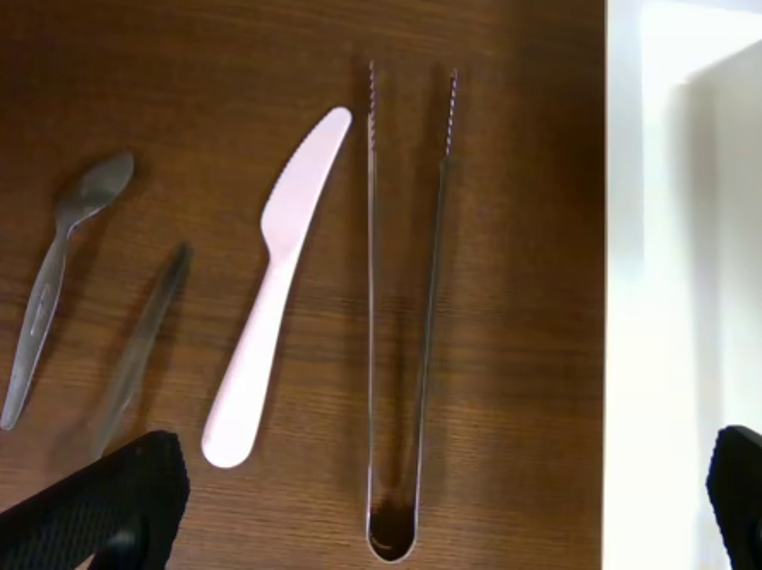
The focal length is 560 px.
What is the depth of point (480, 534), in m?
0.248
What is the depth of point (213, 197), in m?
0.261
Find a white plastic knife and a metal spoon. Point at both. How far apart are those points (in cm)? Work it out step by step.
White plastic knife: pixel (271, 315), depth ~ 25.1 cm
Metal spoon: pixel (53, 276), depth ~ 24.6 cm
Difference across the image ~ 9.8 cm
Depth difference = 25.1 - 24.6 = 0.5 cm
Total distance = sqrt(difference across the image**2 + depth difference**2) = sqrt(9.8**2 + 0.5**2) = 9.8 cm
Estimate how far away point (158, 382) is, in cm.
24.4
